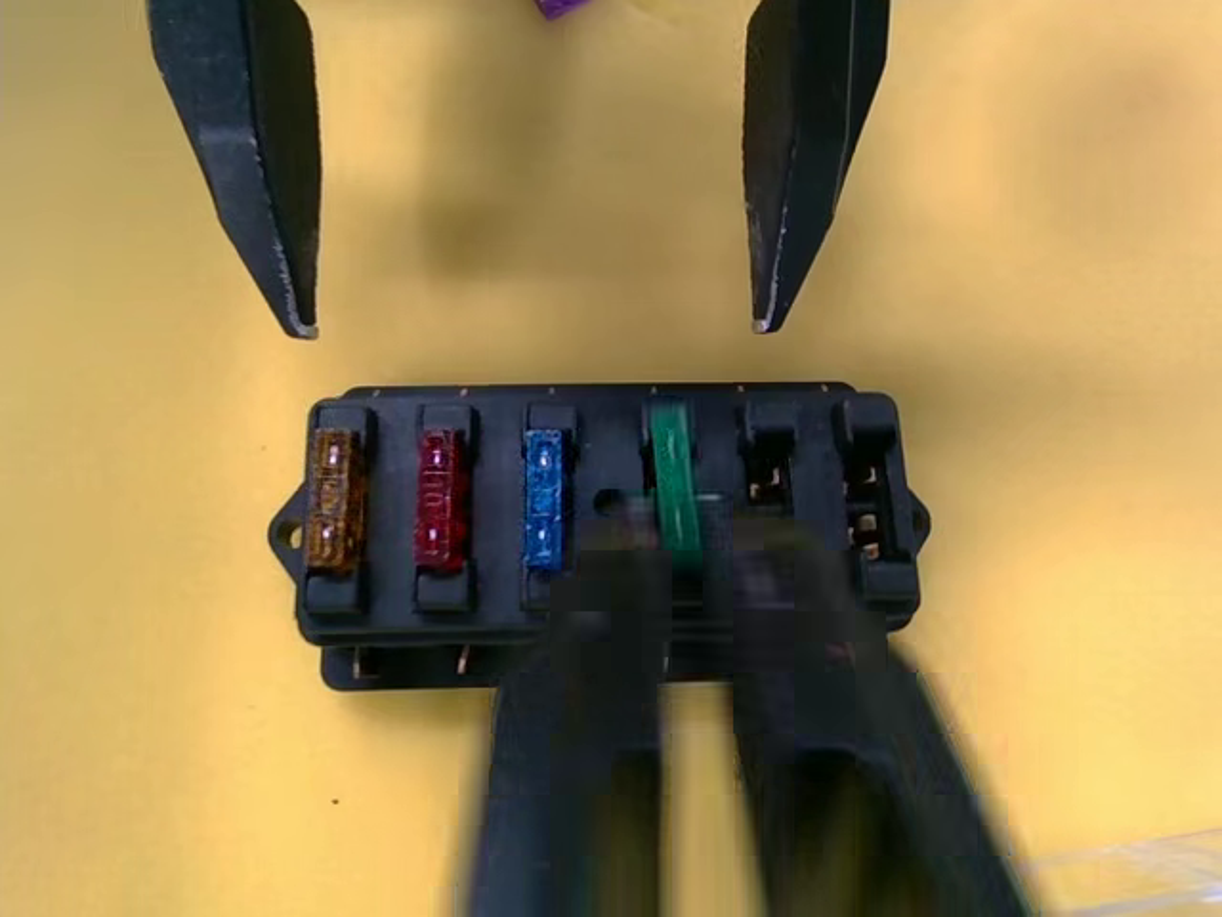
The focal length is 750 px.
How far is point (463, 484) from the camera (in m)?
0.105
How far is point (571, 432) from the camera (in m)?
0.107
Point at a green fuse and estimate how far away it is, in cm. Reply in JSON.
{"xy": [669, 419], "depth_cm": 10.6}
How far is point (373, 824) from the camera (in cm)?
11.9
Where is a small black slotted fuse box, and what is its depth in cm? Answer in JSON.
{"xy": [440, 511], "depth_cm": 10.1}
